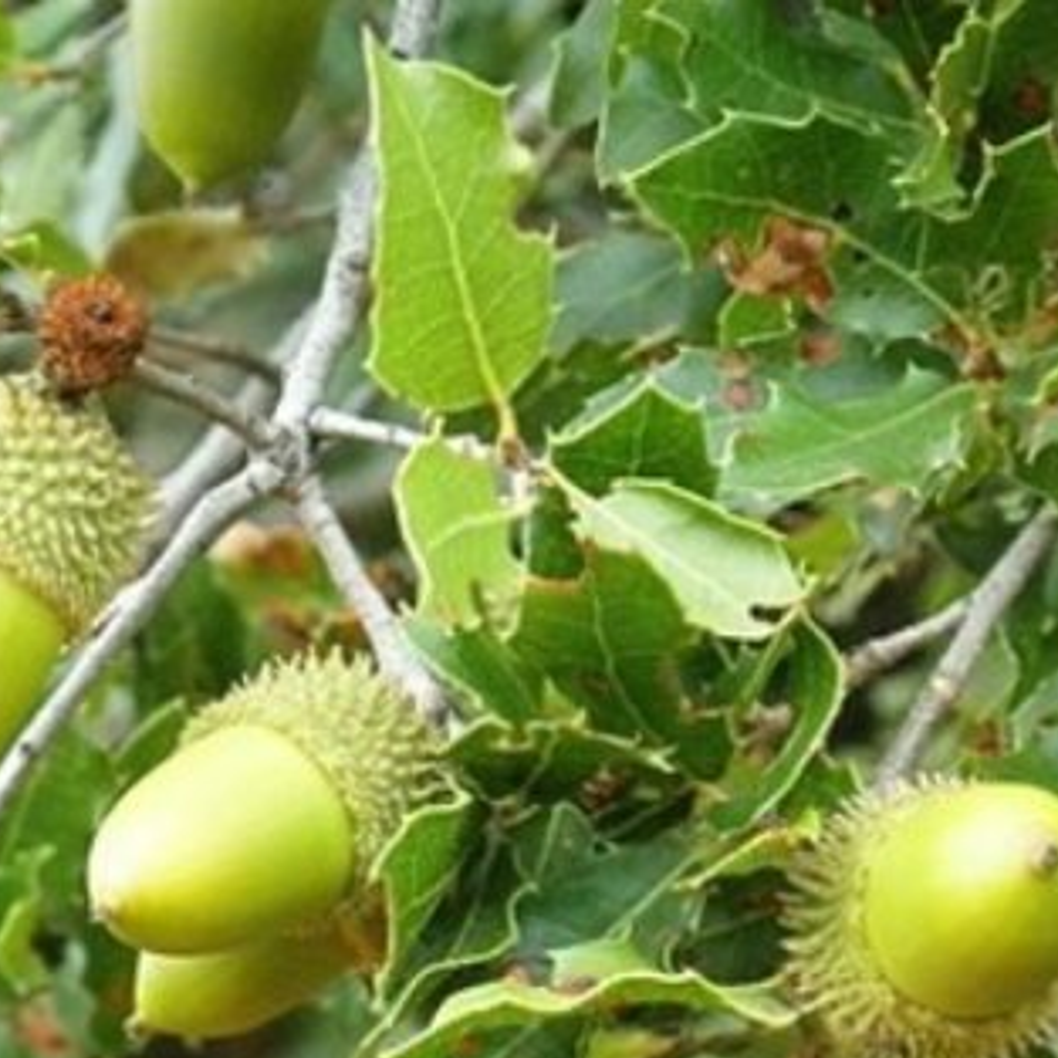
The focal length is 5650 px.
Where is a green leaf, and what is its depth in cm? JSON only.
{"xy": [451, 241], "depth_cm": 40.1}
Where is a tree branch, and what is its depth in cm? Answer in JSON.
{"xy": [370, 603], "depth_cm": 40.6}
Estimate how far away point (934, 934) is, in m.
0.381
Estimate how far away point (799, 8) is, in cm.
43.4
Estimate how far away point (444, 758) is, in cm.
39.7
